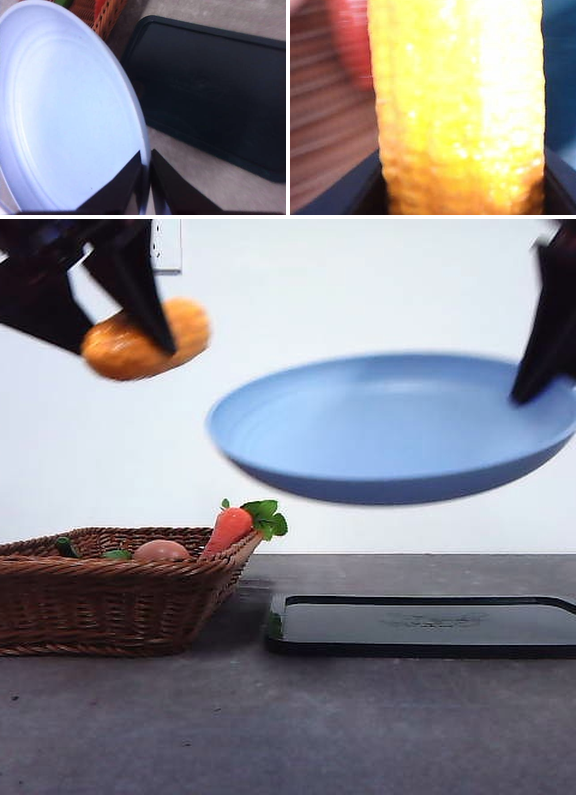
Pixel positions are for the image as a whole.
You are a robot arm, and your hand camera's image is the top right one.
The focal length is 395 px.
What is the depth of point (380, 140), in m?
0.10
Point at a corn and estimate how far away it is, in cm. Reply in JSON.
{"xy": [457, 58], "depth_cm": 8.2}
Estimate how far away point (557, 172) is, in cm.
9.8
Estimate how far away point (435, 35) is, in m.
0.08
